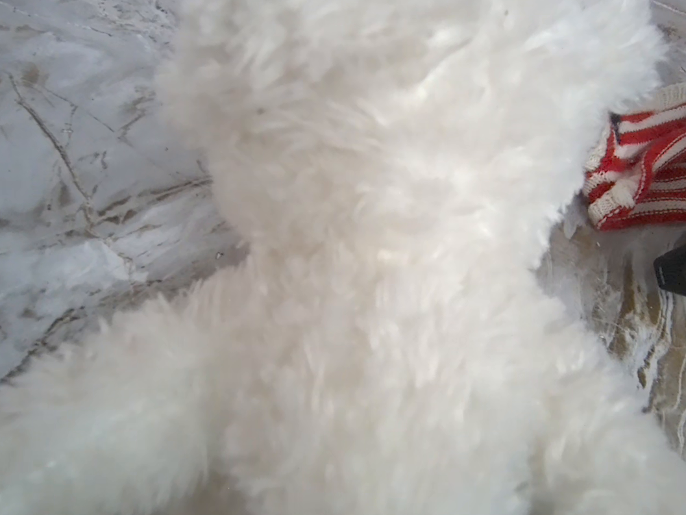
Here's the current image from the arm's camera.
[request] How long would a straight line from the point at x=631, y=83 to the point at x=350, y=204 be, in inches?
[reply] 2.9
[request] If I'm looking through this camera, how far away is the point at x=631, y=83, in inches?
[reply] 3.8
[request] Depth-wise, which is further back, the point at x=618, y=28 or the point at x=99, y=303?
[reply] point at x=99, y=303
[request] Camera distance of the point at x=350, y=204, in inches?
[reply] 3.4
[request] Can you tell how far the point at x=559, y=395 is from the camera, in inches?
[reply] 3.3
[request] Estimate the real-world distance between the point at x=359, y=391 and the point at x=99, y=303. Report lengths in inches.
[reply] 7.0
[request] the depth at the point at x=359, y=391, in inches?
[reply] 2.9
